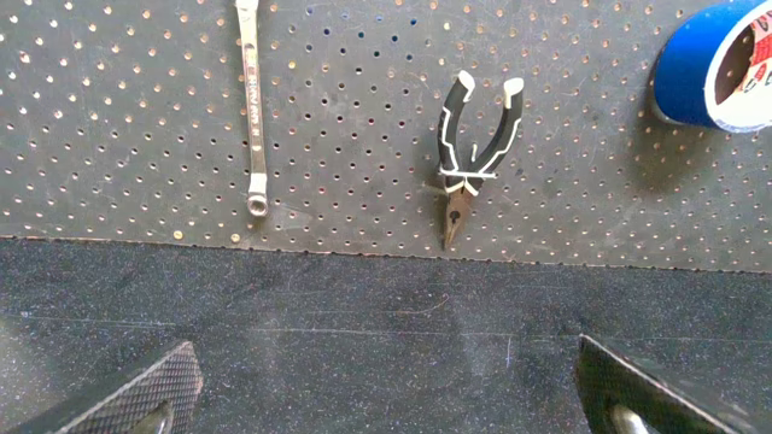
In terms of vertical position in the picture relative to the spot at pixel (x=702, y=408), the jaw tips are further up.
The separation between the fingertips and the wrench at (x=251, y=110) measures 26.3 centimetres.
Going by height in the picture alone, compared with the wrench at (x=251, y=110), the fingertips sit lower.
